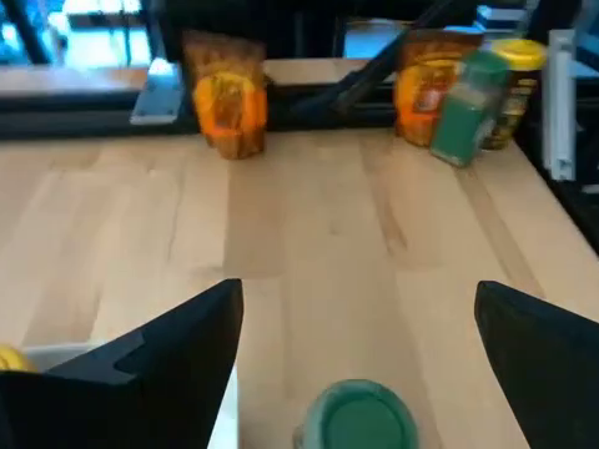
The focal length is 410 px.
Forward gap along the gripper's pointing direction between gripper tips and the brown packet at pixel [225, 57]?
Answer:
It's 0.300 meters.
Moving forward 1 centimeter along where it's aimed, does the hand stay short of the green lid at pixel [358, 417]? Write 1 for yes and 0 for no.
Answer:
1
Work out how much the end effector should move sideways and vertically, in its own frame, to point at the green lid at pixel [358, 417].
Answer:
You'd move 0.009 meters to the right and 0.068 meters down.
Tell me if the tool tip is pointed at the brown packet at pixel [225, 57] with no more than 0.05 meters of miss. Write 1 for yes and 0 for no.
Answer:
0
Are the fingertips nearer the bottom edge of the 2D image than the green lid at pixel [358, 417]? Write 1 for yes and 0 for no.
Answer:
0.
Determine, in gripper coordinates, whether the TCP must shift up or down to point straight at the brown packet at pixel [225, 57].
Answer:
Shift up.
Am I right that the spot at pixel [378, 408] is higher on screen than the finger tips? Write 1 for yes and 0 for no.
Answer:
0.
